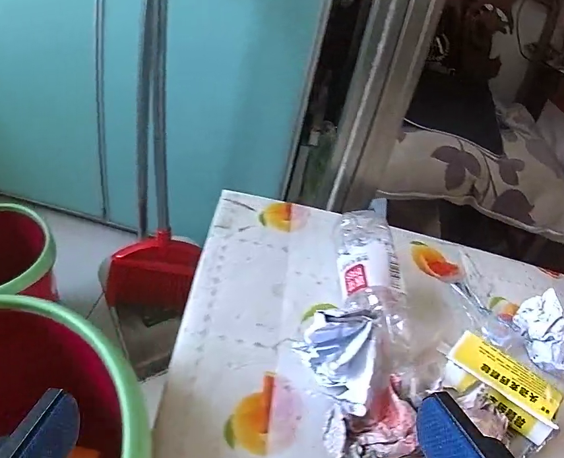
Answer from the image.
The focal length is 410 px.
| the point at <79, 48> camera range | 0.71 meters |
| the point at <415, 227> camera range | 0.83 meters |
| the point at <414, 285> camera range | 0.43 meters |
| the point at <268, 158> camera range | 0.81 meters |
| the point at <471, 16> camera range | 0.94 meters |
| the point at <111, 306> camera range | 0.76 meters |
